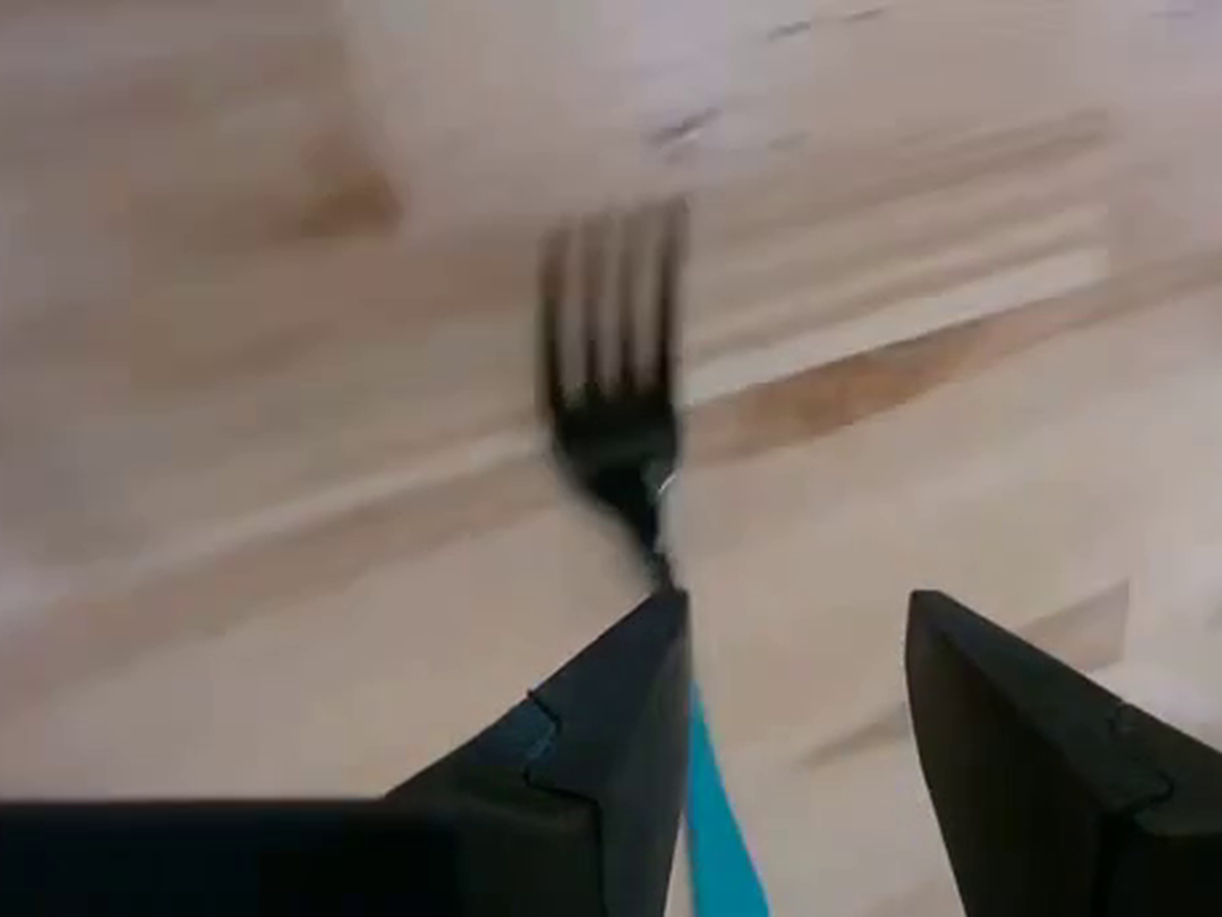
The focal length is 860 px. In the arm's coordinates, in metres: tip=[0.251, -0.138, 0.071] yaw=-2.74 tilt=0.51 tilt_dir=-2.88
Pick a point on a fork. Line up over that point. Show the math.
Fork: at (620, 373)
Where the gripper would land: (598, 445)
Gap right in the picture ~ 0.006 m
Gap up in the picture ~ 0.014 m
Picture right, in the arm's axes = (cos(yaw), sin(yaw)) = (cos(-2.74), sin(-2.74)) = (-0.920, -0.391)
Picture up, in the arm's axes = (-sin(yaw), cos(yaw)) = (0.391, -0.920)
Move = gap right * picture right + gap up * picture up = 0.006 * (-0.920, -0.391) + 0.014 * (0.391, -0.920) = (0.000, -0.015) m
Target = tip + move = (0.251, -0.138) + (0.000, -0.015) = (0.251, -0.153) m
Length of the move = sqrt(0.000**2 + (-0.015)**2) = 0.015 m
Already lined up (within 0.02 m)? 0.015 < 0.02, so yes
